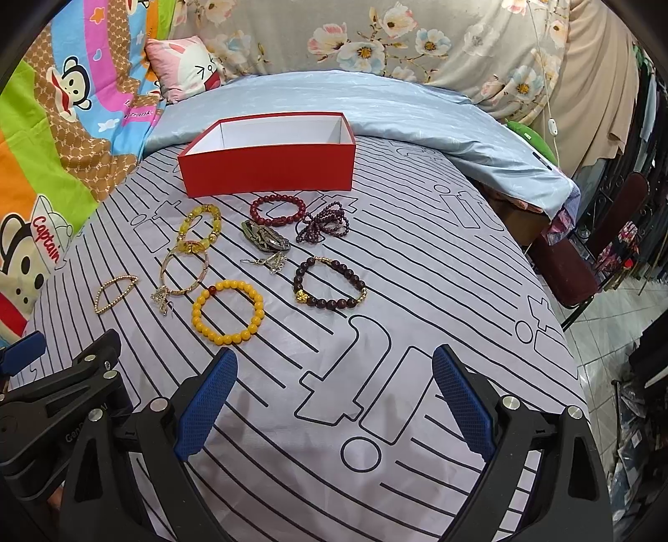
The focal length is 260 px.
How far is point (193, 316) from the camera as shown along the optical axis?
0.19 m

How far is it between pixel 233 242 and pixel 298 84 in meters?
0.87

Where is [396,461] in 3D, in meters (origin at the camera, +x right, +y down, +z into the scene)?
(0.039, 0.116, 0.133)

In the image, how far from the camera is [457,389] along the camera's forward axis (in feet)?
0.28

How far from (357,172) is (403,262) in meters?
0.18

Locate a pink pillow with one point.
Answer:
[184,71]

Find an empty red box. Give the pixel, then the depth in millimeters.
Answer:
[267, 169], 286 millimeters

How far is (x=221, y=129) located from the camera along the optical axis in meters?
0.38

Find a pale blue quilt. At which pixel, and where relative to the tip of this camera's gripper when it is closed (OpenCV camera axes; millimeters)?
(376,109), offset (104, -478, 425)

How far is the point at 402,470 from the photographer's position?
12.9cm

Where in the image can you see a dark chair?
[565, 275]

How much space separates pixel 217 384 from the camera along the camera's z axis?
0.298 ft

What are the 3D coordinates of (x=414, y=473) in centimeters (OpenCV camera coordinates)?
(5.1, 12.4, 12.7)

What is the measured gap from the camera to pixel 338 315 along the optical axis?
0.20m

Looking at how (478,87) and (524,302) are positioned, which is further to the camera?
(478,87)

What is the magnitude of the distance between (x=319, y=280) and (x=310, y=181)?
5.82 inches

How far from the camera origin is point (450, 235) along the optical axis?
276 mm

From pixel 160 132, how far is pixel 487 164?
2.523ft

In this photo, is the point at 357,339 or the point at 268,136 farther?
the point at 268,136

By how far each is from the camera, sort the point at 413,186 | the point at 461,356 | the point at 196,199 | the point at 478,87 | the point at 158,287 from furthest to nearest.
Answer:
the point at 478,87, the point at 413,186, the point at 196,199, the point at 158,287, the point at 461,356

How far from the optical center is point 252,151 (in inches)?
10.40
